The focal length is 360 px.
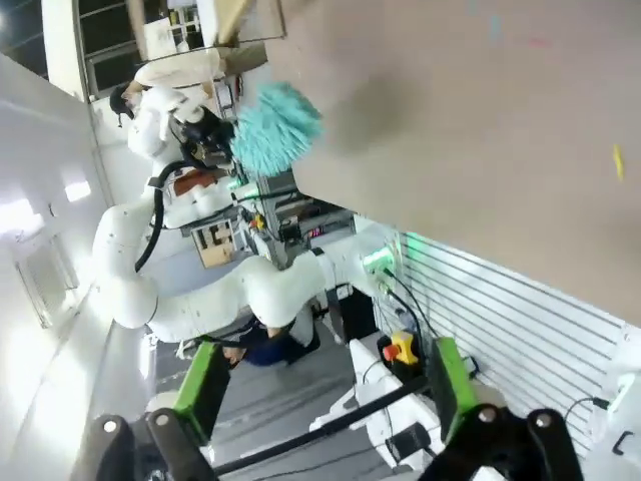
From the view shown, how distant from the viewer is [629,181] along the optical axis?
0.222 meters

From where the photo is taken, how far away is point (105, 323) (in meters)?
3.691

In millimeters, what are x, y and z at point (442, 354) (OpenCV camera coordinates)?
(42, 37, 118)

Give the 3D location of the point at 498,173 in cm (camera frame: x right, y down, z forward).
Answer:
(20.1, -8.4, 37.2)

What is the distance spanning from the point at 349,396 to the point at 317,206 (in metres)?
2.000

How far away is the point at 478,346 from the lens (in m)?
0.718

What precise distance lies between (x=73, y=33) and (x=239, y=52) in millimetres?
5314

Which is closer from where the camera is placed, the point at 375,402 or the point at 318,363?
the point at 375,402

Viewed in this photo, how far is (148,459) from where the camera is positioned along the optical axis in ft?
0.282

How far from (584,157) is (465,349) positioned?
0.605 metres

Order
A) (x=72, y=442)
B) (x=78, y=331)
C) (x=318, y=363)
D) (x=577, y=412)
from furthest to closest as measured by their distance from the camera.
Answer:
1. (x=318, y=363)
2. (x=78, y=331)
3. (x=72, y=442)
4. (x=577, y=412)

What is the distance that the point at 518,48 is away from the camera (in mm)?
282

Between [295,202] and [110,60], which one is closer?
[295,202]

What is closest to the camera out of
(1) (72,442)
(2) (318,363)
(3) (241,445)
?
(1) (72,442)

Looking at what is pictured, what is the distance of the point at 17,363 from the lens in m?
1.787

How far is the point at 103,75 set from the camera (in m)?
5.865

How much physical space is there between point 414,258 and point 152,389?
458.6 cm

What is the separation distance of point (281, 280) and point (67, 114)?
585.8 cm

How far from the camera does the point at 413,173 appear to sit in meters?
0.527

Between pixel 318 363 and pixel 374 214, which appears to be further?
pixel 318 363

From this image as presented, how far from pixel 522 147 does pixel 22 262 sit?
11.175ft

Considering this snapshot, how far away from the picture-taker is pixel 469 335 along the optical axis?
74.1 cm

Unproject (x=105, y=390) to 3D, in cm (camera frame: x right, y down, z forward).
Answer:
(-214.4, 141.7, 297.9)
